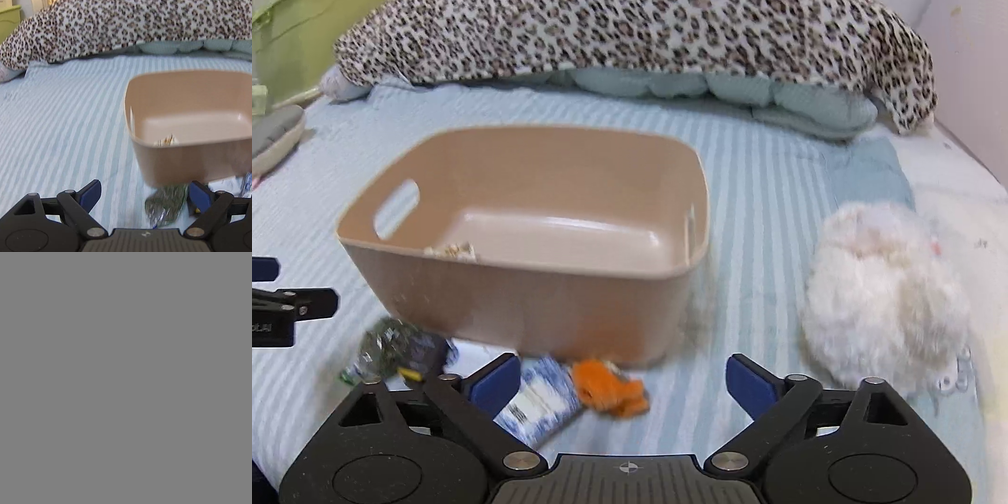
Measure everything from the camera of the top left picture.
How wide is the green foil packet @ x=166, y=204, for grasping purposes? The real-world width of the green foil packet @ x=166, y=204 is close to 5.6 cm.
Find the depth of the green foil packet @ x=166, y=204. Measured from the camera, the green foil packet @ x=166, y=204 is 22.4 cm away.
